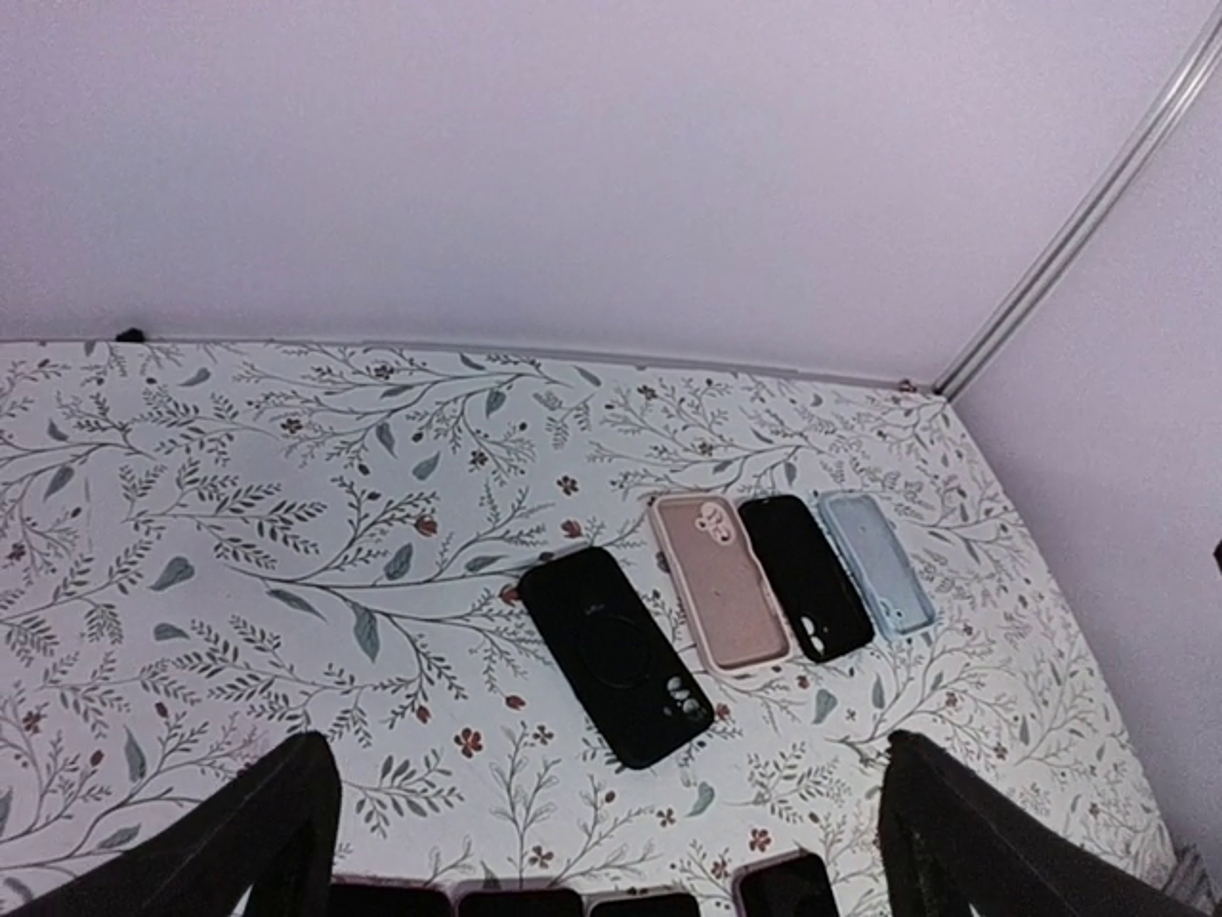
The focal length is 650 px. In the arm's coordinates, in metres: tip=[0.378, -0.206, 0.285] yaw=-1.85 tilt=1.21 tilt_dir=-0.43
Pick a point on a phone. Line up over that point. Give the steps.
Phone: at (634, 686)
Going straight down, the gripper lands at: (420, 877)
Error right in the image ≈ 0.121 m
Error up in the image ≈ 0.130 m
Image right, in the arm's axes = (cos(yaw), sin(yaw)) = (cos(-1.85), sin(-1.85)) = (-0.276, -0.961)
Image up, in the arm's axes = (-sin(yaw), cos(yaw)) = (0.961, -0.276)
Move = error right · image right + error up · image up = 0.121 · (-0.276, -0.961) + 0.130 · (0.961, -0.276) = (0.092, -0.152) m
New position = tip + move = (0.378, -0.206) + (0.092, -0.152) = (0.470, -0.358) m
Distance to move = √(0.092² + (-0.152)²) = 0.178 m
Lined up before moving (within 0.02 m)? 0.178 ≥ 0.02, so no
